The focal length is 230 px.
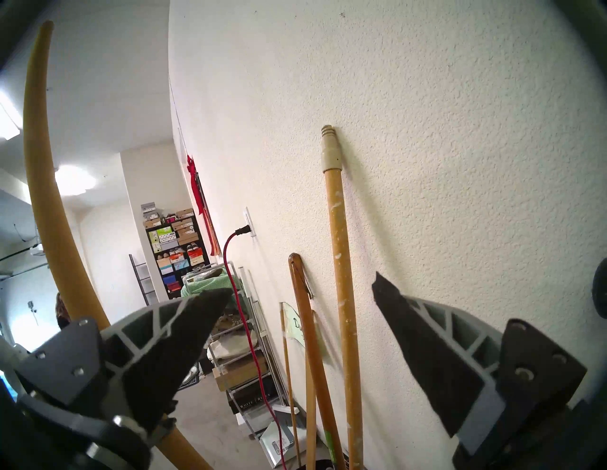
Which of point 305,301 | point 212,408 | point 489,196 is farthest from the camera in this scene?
point 212,408

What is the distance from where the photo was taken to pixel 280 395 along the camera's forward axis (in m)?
1.216

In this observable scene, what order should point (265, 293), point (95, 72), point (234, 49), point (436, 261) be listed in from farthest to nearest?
point (95, 72) > point (265, 293) > point (234, 49) > point (436, 261)

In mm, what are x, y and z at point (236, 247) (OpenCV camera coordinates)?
(-342, 98, 1239)

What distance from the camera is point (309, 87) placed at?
14.33 inches

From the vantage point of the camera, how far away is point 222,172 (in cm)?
106.6

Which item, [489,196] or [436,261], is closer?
[489,196]

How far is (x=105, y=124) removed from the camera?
2.635 metres

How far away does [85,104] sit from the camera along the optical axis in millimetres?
2115

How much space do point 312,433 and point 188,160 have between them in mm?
2110

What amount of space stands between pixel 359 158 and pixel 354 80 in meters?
0.103

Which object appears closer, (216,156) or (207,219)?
(216,156)

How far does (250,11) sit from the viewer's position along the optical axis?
446mm

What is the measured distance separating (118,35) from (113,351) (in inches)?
111.08

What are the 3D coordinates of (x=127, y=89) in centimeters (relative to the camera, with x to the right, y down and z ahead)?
(-200.3, -162.1, 226.4)

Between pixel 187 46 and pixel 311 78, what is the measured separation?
1262 millimetres

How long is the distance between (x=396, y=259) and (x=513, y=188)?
170 mm

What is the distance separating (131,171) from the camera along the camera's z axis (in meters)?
3.372

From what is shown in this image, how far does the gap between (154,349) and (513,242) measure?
265mm

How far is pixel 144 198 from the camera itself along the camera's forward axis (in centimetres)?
335.2

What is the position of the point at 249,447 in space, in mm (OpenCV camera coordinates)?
(-300, 1292, 1145)

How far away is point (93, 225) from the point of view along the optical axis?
458.8cm

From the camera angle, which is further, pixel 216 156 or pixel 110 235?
pixel 110 235
